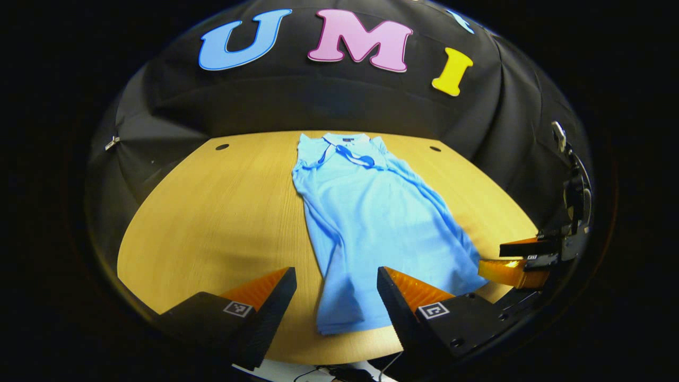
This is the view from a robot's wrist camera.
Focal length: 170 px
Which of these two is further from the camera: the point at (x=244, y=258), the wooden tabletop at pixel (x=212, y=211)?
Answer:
Looks like the wooden tabletop at pixel (x=212, y=211).
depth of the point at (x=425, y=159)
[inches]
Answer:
That's 19.9 in.
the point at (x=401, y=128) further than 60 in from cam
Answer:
Nope.
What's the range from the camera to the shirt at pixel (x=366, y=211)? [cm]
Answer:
Its depth is about 28.7 cm.
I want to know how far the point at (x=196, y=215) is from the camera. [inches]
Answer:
Approximately 9.5 in.
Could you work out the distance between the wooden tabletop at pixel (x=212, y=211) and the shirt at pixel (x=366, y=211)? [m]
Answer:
Around 0.289 m.
